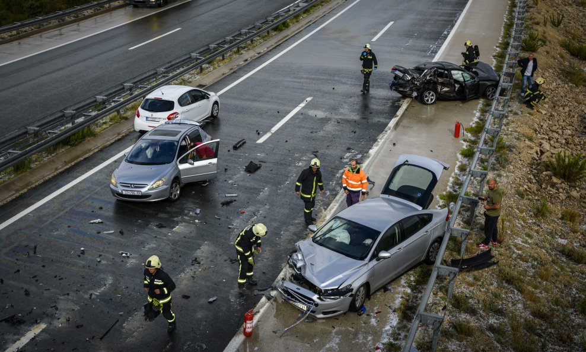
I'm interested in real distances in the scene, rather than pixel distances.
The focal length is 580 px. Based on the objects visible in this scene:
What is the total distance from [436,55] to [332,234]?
57.6 feet

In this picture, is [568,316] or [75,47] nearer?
[568,316]

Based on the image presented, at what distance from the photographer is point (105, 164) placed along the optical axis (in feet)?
54.7

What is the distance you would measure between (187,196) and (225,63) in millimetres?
12001

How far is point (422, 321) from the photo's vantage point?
827 cm

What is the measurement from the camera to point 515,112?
70.7 feet

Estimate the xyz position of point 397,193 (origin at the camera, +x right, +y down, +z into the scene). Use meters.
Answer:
(2.40, 0.41, 13.27)

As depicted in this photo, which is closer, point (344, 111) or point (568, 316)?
point (568, 316)

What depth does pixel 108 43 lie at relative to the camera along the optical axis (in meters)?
29.0

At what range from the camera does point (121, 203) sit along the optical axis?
1449cm

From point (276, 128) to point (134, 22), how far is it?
17788 mm

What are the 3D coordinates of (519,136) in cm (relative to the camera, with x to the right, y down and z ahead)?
(770, -135, 1961)

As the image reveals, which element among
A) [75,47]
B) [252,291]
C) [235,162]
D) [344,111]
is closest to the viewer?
[252,291]

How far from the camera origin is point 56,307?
10539mm

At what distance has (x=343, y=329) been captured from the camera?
10258mm

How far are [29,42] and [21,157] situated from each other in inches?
634

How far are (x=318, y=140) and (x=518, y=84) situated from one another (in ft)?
34.6

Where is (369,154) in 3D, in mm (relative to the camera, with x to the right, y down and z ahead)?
(2289, -659, 17312)

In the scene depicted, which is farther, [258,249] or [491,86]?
[491,86]

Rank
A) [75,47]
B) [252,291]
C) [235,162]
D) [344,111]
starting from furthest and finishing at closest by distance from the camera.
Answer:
[75,47], [344,111], [235,162], [252,291]

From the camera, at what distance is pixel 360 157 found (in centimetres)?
1720

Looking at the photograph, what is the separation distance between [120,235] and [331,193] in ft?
18.0

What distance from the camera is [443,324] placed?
1052 centimetres
